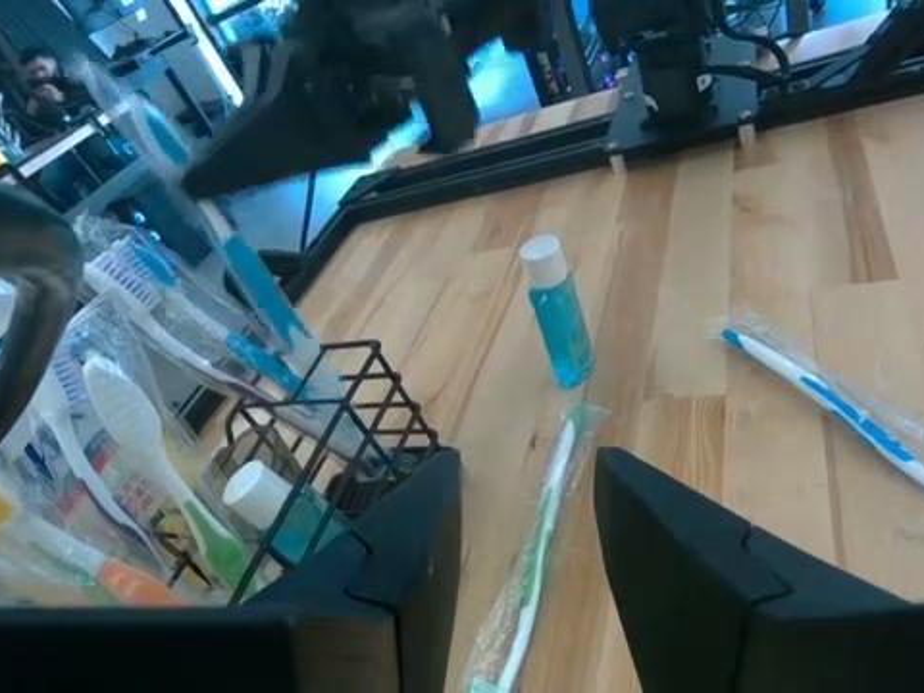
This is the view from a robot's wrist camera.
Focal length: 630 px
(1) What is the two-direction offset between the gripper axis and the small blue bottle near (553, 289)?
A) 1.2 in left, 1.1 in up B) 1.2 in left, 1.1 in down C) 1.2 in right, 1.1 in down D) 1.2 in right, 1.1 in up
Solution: C
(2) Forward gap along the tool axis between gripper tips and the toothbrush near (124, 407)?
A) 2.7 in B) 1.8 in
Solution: A
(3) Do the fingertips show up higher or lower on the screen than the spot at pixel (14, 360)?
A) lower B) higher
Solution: A
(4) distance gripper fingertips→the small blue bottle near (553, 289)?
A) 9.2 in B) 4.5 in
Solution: A
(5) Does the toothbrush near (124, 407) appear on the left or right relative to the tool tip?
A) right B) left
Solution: B
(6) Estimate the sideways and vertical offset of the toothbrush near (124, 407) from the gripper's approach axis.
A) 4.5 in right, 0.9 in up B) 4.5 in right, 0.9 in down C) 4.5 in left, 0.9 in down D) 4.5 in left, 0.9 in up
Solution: C
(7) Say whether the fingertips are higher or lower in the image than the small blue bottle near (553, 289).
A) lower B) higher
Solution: A
